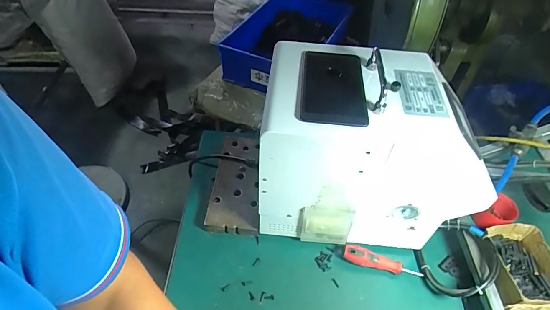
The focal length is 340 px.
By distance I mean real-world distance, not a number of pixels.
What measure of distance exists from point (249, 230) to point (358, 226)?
20.1 centimetres

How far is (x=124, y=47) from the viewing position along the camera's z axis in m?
2.26

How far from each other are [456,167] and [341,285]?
0.28 m

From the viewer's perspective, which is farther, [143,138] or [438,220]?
[143,138]

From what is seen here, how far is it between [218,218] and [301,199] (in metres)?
0.19

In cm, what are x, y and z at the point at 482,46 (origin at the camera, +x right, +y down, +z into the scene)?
(58.9, -30.6, 95.2)

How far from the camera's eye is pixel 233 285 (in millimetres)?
578

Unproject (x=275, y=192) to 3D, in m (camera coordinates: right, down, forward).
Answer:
(0.000, 0.057, 0.521)

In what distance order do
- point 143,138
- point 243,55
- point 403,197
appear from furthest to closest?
point 143,138, point 243,55, point 403,197

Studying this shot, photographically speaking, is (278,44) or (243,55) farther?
(243,55)

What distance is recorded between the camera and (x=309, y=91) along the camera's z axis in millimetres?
652

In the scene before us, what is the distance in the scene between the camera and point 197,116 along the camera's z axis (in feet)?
7.08

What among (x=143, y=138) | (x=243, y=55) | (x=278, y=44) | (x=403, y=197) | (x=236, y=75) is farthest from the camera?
(x=143, y=138)

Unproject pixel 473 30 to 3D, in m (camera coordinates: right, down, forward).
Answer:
(0.576, -0.360, 0.975)

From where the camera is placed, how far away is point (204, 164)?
0.76m

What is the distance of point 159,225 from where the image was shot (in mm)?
1588

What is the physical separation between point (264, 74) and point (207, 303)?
0.88 m

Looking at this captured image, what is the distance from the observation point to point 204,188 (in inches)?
28.26

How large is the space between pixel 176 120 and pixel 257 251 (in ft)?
5.43

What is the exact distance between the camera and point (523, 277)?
1.930ft

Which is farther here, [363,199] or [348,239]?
[348,239]

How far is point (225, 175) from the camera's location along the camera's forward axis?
2.366 ft

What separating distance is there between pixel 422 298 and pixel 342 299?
13.8 cm
